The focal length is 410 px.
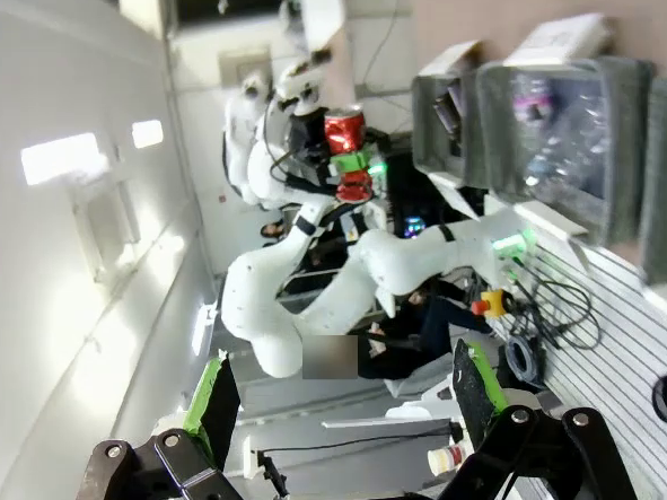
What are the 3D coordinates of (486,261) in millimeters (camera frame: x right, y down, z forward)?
(355, 24, 907)

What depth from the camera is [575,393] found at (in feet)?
2.310

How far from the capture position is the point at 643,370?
0.488m

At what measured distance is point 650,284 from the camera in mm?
323

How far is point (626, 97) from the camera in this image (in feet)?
1.056

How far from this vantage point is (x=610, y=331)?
1.898ft

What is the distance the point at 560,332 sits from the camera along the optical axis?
0.744 metres

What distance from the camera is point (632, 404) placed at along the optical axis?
51.2 centimetres

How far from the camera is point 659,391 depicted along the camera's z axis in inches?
17.35

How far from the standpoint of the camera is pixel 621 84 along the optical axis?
31.6cm

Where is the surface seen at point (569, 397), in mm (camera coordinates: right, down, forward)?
(497, 302, 724)
